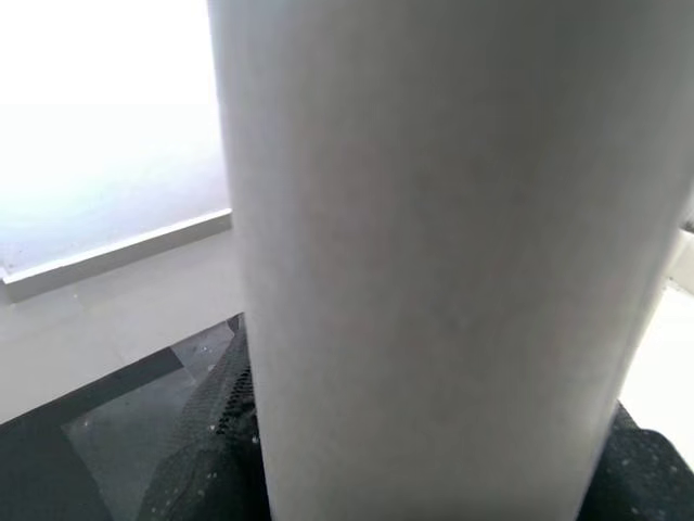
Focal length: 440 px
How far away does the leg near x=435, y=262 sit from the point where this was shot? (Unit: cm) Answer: 4.3 cm
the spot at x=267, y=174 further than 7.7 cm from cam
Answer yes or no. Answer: no
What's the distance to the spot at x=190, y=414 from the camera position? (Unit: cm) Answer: 6.5 cm
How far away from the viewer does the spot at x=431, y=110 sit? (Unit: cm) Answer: 3.8 cm
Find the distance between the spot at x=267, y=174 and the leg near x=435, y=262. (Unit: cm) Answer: 2.0 cm
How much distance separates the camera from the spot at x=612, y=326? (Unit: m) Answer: 0.048 m
